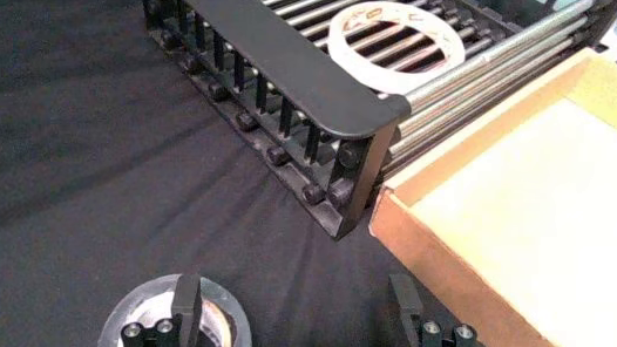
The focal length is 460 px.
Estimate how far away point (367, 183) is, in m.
0.210
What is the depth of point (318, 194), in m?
0.244
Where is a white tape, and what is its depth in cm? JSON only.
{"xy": [388, 81], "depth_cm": 29.1}
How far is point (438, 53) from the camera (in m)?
0.336
